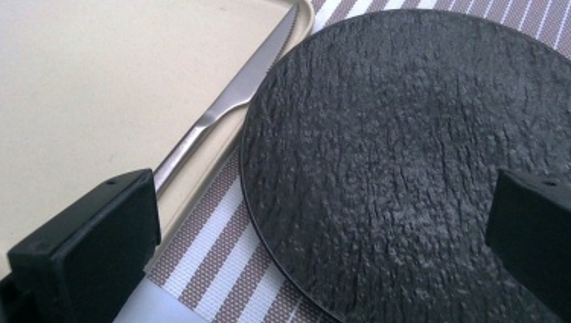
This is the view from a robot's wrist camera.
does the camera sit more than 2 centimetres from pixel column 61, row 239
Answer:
yes
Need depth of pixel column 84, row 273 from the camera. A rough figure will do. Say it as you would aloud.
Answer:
six centimetres
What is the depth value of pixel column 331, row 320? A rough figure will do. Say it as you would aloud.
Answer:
sixteen centimetres
